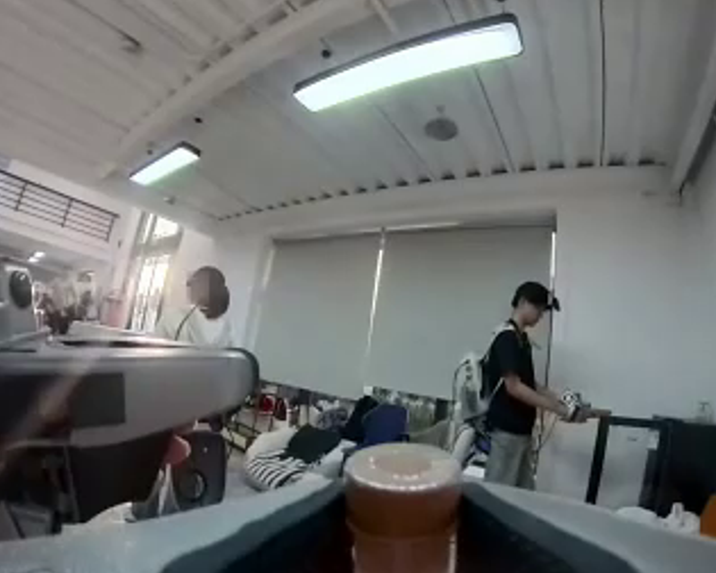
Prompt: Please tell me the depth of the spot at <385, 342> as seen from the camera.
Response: 140 in

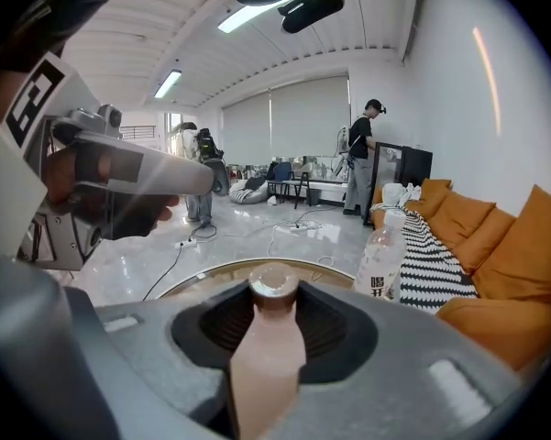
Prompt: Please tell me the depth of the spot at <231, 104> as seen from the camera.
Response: 128 in

